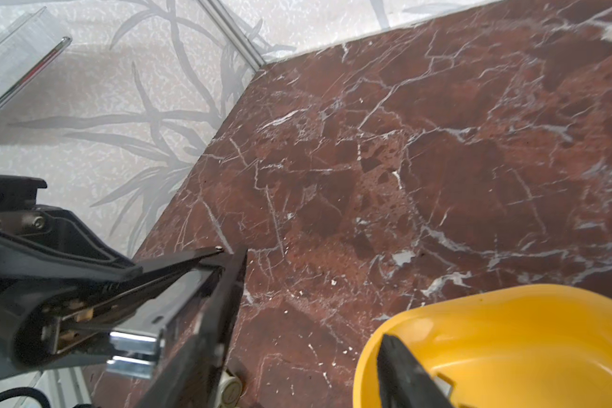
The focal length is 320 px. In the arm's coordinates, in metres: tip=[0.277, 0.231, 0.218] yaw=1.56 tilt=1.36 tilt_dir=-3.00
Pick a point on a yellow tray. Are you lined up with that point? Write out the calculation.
Yellow tray: pixel (561, 366)
Spot straight below the gripper: below the picture
Gap right in the picture ≈ 0.072 m
Gap up in the picture ≈ 0.033 m
Picture right, in the arm's axes = (cos(yaw), sin(yaw)) = (cos(1.56), sin(1.56)) = (0.011, 1.000)
Picture up, in the arm's axes = (-sin(yaw), cos(yaw)) = (-1.000, 0.011)
Move = gap right × picture right + gap up × picture up = 0.072 × (0.011, 1.000) + 0.033 × (-1.000, 0.011) = (-0.032, 0.072) m
New position = tip + move = (0.277, 0.231) + (-0.032, 0.072) = (0.245, 0.303) m
Distance to move = √((-0.032)² + 0.072²) = 0.079 m
Lined up (within 0.02 m)? 0.079 ≥ 0.02, so no
